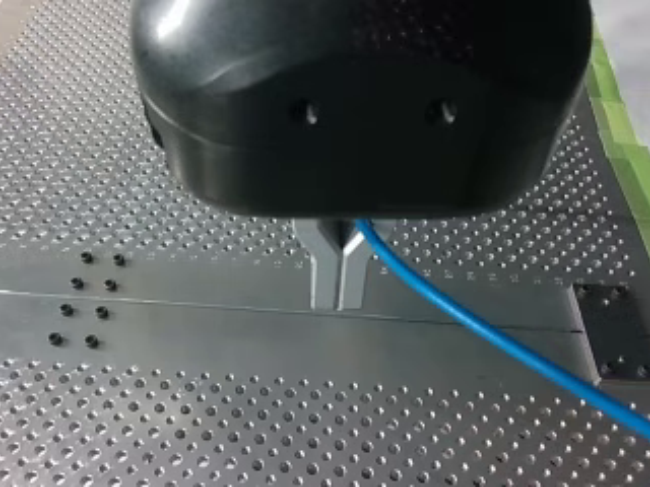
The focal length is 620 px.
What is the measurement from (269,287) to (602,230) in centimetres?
33.8

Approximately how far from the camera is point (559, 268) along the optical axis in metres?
0.594

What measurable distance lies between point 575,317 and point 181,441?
35.3 cm

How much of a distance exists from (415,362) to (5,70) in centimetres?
62.1

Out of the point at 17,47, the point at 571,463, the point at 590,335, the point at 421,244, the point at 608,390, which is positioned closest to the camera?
the point at 571,463

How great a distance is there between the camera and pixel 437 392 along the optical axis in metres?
0.496

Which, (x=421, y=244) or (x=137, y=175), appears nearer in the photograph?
(x=421, y=244)

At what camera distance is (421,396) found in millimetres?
492

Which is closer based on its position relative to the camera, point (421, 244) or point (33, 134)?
point (421, 244)

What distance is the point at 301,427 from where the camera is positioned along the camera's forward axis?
1.535ft

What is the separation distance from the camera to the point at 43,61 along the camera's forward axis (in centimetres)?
77.7

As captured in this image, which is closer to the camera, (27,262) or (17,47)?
(27,262)

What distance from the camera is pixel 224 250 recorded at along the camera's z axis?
583 mm

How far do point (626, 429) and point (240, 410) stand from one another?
0.298 m

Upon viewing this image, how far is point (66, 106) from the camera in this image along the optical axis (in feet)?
2.361

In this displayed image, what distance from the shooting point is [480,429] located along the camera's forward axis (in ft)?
1.566

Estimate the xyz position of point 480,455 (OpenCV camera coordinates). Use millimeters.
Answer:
(116, 159, 465)

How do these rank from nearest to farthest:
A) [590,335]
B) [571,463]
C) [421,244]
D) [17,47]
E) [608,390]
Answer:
[571,463] → [608,390] → [590,335] → [421,244] → [17,47]

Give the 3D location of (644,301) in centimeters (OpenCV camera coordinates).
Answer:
(28.7, 5.2, 57.2)

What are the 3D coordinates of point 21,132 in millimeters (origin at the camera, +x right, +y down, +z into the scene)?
(-341, -124, 683)

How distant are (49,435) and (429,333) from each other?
31.4cm

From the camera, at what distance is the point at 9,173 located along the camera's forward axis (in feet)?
2.092

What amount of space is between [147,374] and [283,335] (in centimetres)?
11.6
